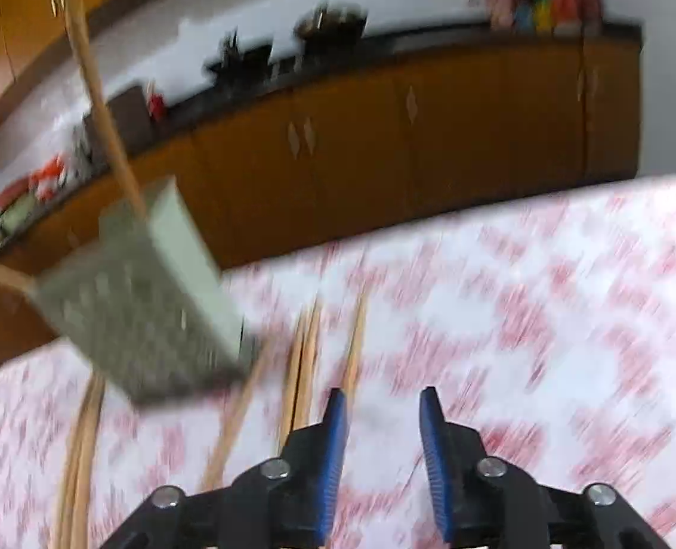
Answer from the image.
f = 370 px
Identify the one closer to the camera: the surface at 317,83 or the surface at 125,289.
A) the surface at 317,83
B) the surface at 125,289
B
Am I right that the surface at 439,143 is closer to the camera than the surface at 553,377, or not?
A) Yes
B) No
B
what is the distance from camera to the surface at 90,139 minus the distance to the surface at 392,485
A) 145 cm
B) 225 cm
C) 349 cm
A
